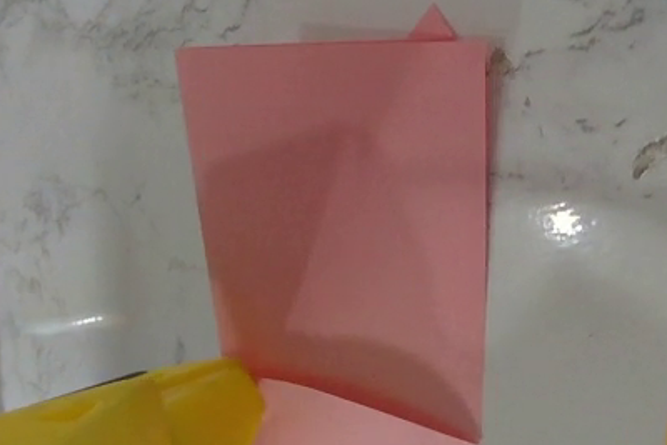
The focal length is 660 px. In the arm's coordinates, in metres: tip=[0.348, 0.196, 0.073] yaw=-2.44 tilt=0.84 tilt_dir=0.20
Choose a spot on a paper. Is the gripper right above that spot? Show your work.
Paper: at (339, 152)
Going straight down, the gripper lands at: (623, 326)
Gap right in the picture ≈ -0.082 m
Gap up in the picture ≈ 0.034 m
Picture right, in the arm's axes = (cos(yaw), sin(yaw)) = (cos(-2.44), sin(-2.44)) = (-0.764, -0.645)
Picture up, in the arm's axes = (-sin(yaw), cos(yaw)) = (0.645, -0.764)
Move = gap right × picture right + gap up × picture up = -0.082 × (-0.764, -0.645) + 0.034 × (0.645, -0.764) = (0.085, 0.027) m
New position = tip + move = (0.348, 0.196) + (0.085, 0.027) = (0.433, 0.223) m
Distance to move = √(0.085² + 0.027²) = 0.089 m
Lined up (within 0.02 m)? 0.089 ≥ 0.02, so no
